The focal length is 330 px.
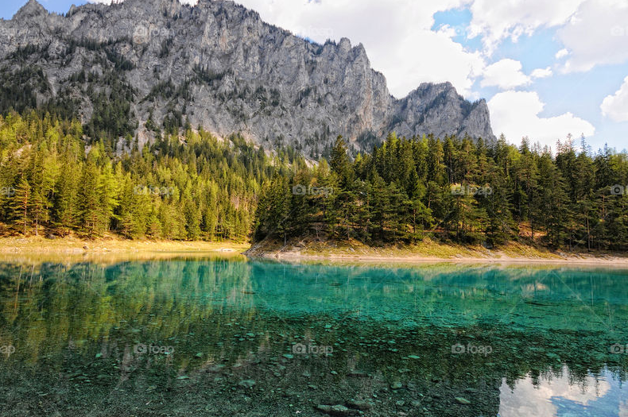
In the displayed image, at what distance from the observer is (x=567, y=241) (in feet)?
256

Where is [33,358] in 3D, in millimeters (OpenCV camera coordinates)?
(-10361, 5567, 11847)

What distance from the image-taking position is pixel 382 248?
2838 inches

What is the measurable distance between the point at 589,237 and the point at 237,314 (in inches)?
3343

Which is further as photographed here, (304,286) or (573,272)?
(573,272)

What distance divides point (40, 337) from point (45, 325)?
2.49 metres

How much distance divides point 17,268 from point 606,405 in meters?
52.8

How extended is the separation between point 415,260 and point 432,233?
11620 mm

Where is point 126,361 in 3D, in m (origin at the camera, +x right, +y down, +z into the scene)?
(-6.96, 5.71, 12.08)

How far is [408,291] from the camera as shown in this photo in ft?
108

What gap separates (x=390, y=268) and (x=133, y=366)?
158ft

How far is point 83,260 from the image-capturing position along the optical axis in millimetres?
54571

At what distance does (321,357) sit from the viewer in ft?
44.8

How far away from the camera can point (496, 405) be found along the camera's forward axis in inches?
404

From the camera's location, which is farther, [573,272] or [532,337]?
[573,272]

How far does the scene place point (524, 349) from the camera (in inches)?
635

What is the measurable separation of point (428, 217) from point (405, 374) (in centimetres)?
6571

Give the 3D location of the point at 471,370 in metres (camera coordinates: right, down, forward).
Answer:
(5.95, 6.19, 13.09)

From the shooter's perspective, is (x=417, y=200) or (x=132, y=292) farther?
(x=417, y=200)

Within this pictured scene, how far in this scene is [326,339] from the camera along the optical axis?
53.6 feet

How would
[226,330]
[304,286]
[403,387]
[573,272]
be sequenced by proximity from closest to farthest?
[403,387] < [226,330] < [304,286] < [573,272]

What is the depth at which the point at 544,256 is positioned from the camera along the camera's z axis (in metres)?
74.3

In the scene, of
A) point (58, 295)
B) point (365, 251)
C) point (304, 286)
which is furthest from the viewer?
point (365, 251)
